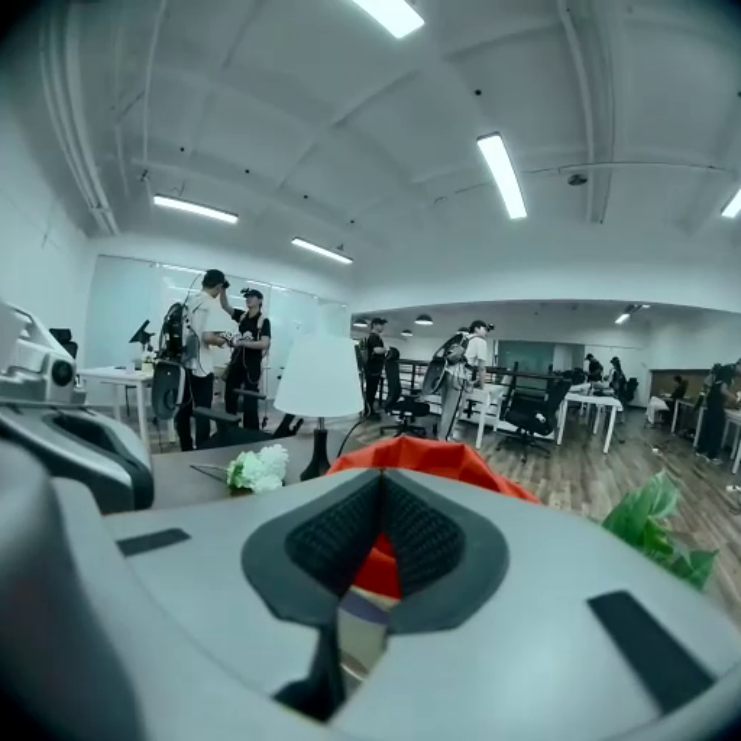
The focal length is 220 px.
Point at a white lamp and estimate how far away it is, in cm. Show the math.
Pixel: (320, 384)
Edges: (284, 411), (362, 398)
Size in the image = sqrt((362 - 284)**2 + (411 - 398)**2) = 79 px
Real size ~ 17.4 cm
Distance from the camera = focal length * real size / size in the image = 220 * 17.4 / 79 = 48.5 cm
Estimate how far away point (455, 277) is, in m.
3.856
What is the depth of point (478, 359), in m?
2.323
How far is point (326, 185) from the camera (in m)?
2.909
